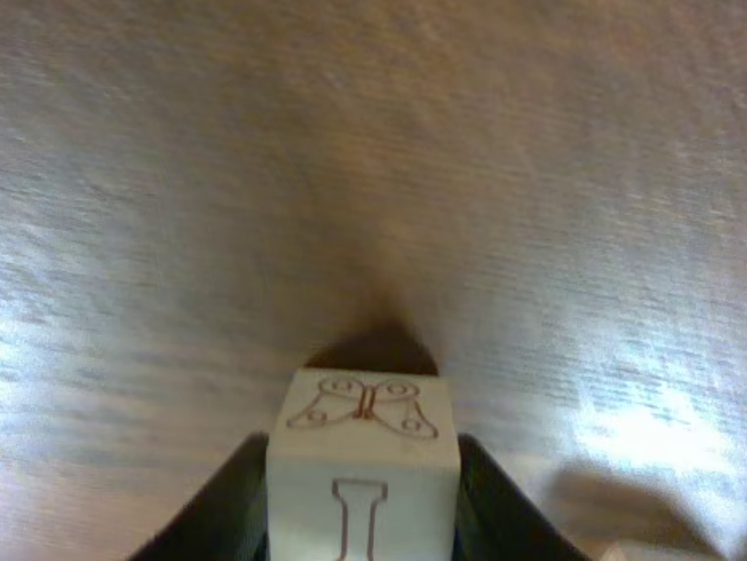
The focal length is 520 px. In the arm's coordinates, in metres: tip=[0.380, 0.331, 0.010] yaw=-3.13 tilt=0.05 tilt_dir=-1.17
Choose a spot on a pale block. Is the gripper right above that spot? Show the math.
Pale block: pixel (364, 439)
Going straight down, the gripper lands at: (356, 461)
Error right in the image ≈ 0.001 m
Error up in the image ≈ 0.012 m
Image right, in the arm's axes = (cos(yaw), sin(yaw)) = (cos(-3.13), sin(-3.13)) = (-1.000, -0.012)
Image up, in the arm's axes = (-sin(yaw), cos(yaw)) = (0.012, -1.000)
Move = error right × image right + error up × image up = 0.001 × (-1.000, -0.012) + 0.012 × (0.012, -1.000) = (-0.001, -0.012) m
New position = tip + move = (0.380, 0.331) + (-0.001, -0.012) = (0.379, 0.319) m
Length of the move = √((-0.001)² + (-0.012)²) = 0.012 m
Lined up (within 0.02 m)? 0.012 < 0.02, so yes
